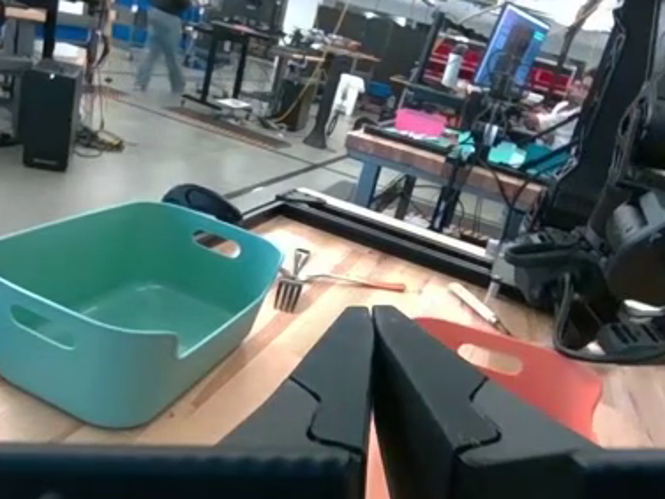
[request] Which object has the greater depth, the surface at (302, 323) or the surface at (457, 0)?
A) the surface at (457, 0) B) the surface at (302, 323)
[reply] A
[request] distance camera the surface at (418, 369)
A) 78 mm B) 24 mm C) 44 mm
[reply] A
[request] I want to know how far the surface at (279, 113) is from the camera.
A) 3148 mm B) 5338 mm
[reply] B
[request] Which is closer to where the photo was taken from, the surface at (82, 485) or the surface at (420, 277)?
A) the surface at (82, 485) B) the surface at (420, 277)
[reply] A
[request] Can you measure the surface at (457, 0) to the surface at (82, 485)?
A) 3189 mm B) 5078 mm
[reply] B
[request] What's the z-distance of the surface at (284, 76) from the camera?
A) 5233 mm B) 1952 mm C) 3196 mm D) 8567 mm
[reply] A
